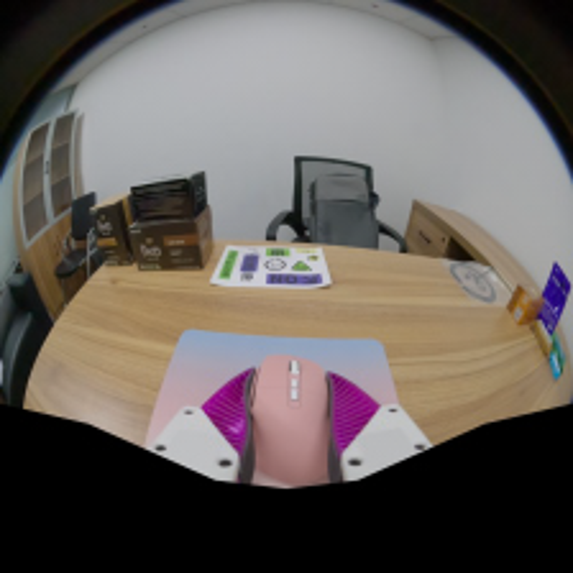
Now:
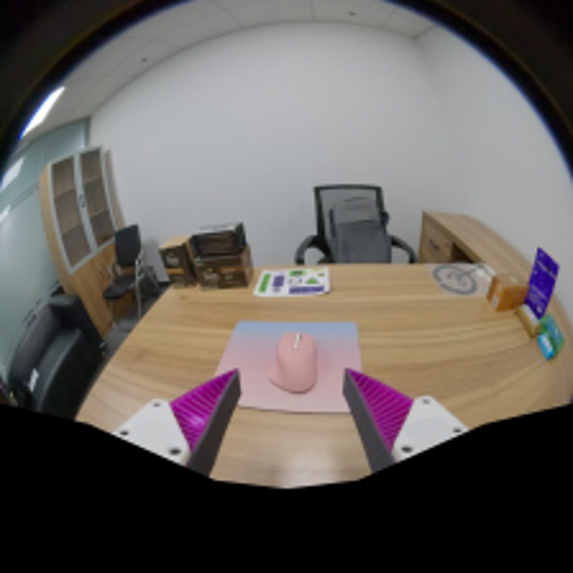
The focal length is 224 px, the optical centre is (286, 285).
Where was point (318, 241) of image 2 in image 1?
[293, 218]
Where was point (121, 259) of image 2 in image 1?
[75, 231]
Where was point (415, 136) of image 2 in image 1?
[412, 124]
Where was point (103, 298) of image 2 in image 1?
[55, 275]
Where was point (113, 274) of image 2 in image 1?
[67, 249]
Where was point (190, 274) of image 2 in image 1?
[125, 247]
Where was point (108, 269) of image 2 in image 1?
[62, 243]
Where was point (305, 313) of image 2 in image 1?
[297, 320]
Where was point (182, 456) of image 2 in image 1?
on the gripper
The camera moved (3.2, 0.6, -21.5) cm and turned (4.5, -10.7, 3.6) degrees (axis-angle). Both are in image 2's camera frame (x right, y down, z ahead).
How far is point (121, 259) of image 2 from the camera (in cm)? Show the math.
Same point in image 1: (75, 231)
Lens distortion: too large to triangulate
Estimated depth ~ 176.9 cm
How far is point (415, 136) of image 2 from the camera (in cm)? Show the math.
Same point in image 1: (412, 124)
Lens distortion: too large to triangulate
Estimated depth ~ 119.9 cm
